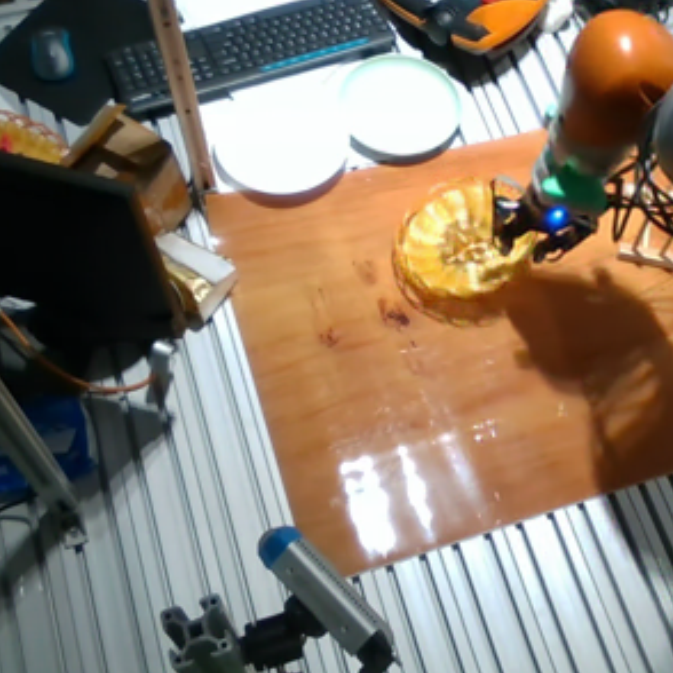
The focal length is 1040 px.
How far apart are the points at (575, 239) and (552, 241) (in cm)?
3.1
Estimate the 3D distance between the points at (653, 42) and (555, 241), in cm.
37.3
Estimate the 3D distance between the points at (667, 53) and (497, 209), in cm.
34.4
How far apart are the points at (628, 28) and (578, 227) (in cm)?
35.9
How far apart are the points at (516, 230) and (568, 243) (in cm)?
7.7
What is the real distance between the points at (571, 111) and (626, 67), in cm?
10.1
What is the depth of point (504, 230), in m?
1.398
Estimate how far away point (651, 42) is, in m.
1.072
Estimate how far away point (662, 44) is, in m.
1.083
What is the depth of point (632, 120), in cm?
110.7
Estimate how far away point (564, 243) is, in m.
1.416
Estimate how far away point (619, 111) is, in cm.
109.6
